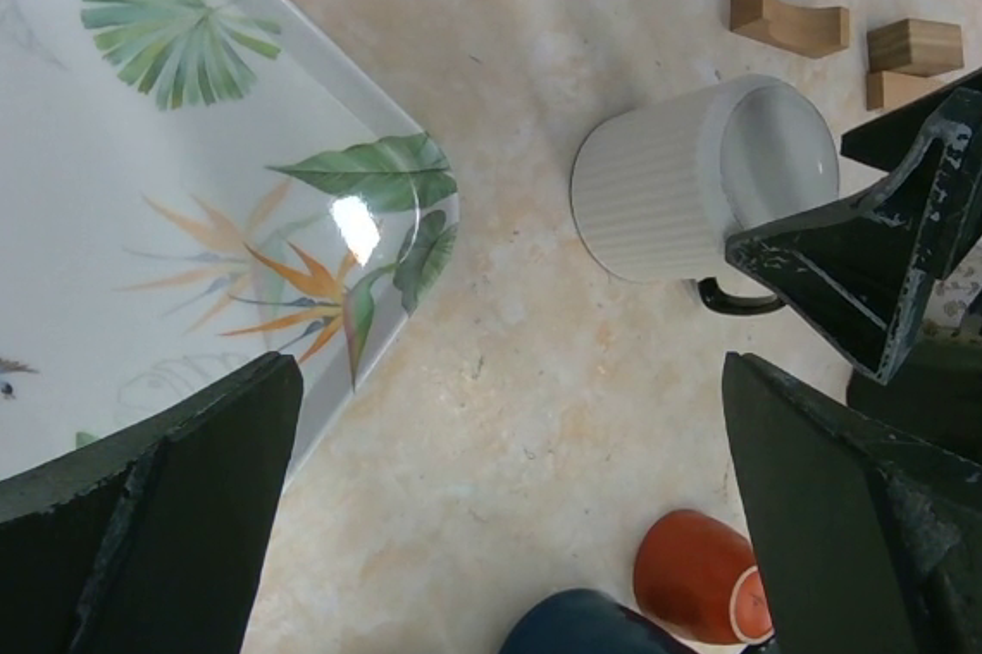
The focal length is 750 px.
1. From the camera's view, is it false that the handle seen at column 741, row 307 is to the left of the gripper?
Yes
2. To slide the handle to the nearest side edge of the photo, which way should it move, left or right?
Right
